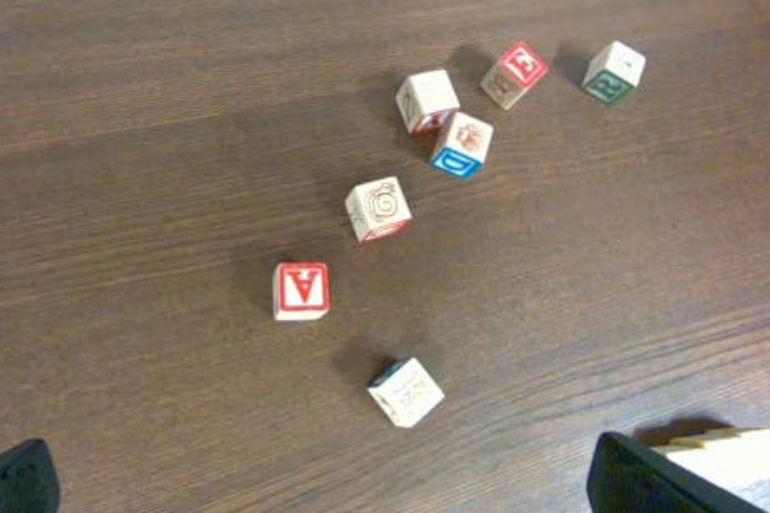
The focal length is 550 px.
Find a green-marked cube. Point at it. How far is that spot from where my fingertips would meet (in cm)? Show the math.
Where the fingertips would meet: at (320, 466), depth ~ 9.5 cm
Green-marked cube: at (613, 67), depth ~ 42.1 cm
Ahead = object depth - fingertip depth = 42.1 - 9.5 = 32.6 cm
Right of the fingertips ~ 22.4 cm
Down from the fingertips ~ -19.5 cm
Straight-line distance = sqrt(ahead**2 + right**2 + down**2) = sqrt(32.6**2 + 22.4**2 + (-19.5)**2) = 44.1 cm
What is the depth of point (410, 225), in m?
0.387
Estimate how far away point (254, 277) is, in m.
0.356
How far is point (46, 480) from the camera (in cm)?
9.2
